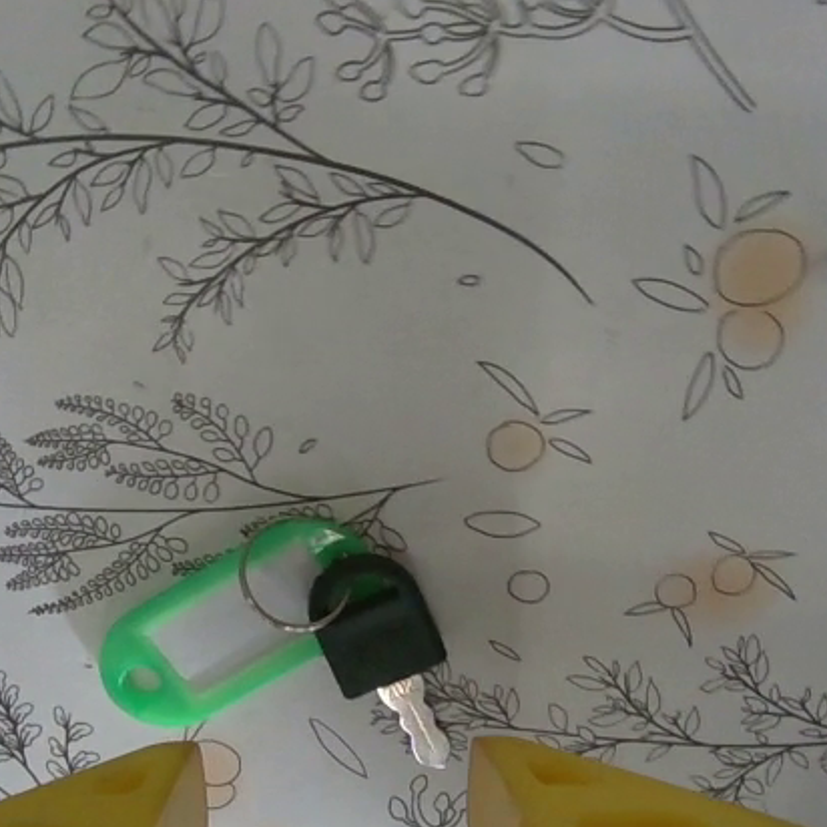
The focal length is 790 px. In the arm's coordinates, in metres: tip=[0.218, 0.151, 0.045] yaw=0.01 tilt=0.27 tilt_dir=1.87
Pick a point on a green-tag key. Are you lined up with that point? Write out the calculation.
Green-tag key: at (374, 637)
Spot straight below the gripper: (350, 672)
Error right in the image ≈ 0.003 m
Error up in the image ≈ 0.006 m
Image right, in the arm's axes = (cos(yaw), sin(yaw)) = (cos(0.01), sin(0.01)) = (1.000, 0.010)
Image up, in the arm's axes = (-sin(yaw), cos(yaw)) = (-0.010, 1.000)
Move = error right × image right + error up × image up = 0.003 × (1.000, 0.010) + 0.006 × (-0.010, 1.000) = (0.003, 0.006) m
Target = tip + move = (0.218, 0.151) + (0.003, 0.006) = (0.221, 0.157) m
Length of the move = √(0.003² + 0.006²) = 0.007 m
Lined up (within 0.02 m)? 0.007 < 0.02, so yes
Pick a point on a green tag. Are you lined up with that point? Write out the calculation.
Green tag: at (193, 661)
Spot straight below the gripper: (350, 672)
Error right in the image ≈ -0.026 m
Error up in the image ≈ 0.000 m
Image right, in the arm's axes = (cos(yaw), sin(yaw)) = (cos(0.01), sin(0.01)) = (1.000, 0.010)
Image up, in the arm's axes = (-sin(yaw), cos(yaw)) = (-0.010, 1.000)
Move = error right × image right + error up × image up = -0.026 × (1.000, 0.010) + 0.000 × (-0.010, 1.000) = (-0.026, 0.000) m
Target = tip + move = (0.218, 0.151) + (-0.026, 0.000) = (0.192, 0.151) m
Length of the move = √((-0.026)² + 0.000²) = 0.026 m
Lined up (within 0.02 m)? 0.026 ≥ 0.02, so no
